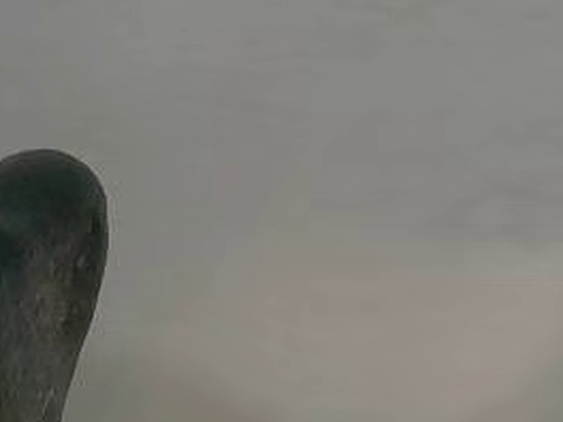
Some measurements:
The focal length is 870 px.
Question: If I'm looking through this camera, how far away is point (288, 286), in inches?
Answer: That's 14.1 in.

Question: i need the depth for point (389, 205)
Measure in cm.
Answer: 31.7 cm from the camera.

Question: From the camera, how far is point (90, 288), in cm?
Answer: It's roughly 10.1 cm from the lens.

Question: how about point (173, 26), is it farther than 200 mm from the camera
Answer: Yes.

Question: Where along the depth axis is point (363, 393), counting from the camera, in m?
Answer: About 0.456 m from the camera.

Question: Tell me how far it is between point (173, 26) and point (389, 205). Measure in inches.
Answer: roughly 4.6 in

